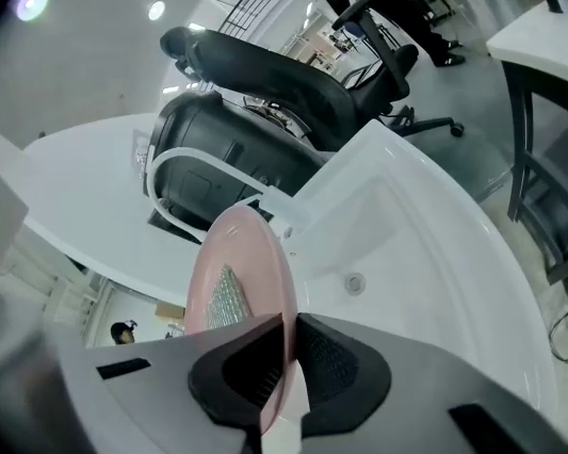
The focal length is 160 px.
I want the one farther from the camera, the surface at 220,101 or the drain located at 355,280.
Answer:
The surface at 220,101
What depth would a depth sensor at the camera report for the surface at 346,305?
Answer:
0.362 meters
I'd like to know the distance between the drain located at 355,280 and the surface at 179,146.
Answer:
0.772 meters
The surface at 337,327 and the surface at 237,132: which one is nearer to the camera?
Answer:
The surface at 337,327
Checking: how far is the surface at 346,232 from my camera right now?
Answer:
0.343 meters
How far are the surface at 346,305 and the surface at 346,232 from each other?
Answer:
0.187 meters
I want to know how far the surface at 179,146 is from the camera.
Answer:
0.553 meters
